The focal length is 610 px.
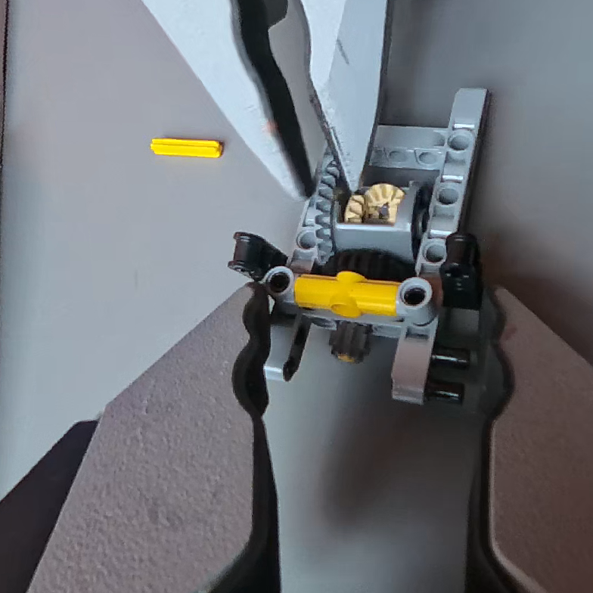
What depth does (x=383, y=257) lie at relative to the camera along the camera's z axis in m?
0.144

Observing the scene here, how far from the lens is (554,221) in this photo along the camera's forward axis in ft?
0.490

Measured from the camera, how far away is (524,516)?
2.82 inches

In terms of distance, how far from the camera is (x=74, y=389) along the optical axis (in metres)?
0.185

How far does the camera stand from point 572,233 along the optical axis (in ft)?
0.482
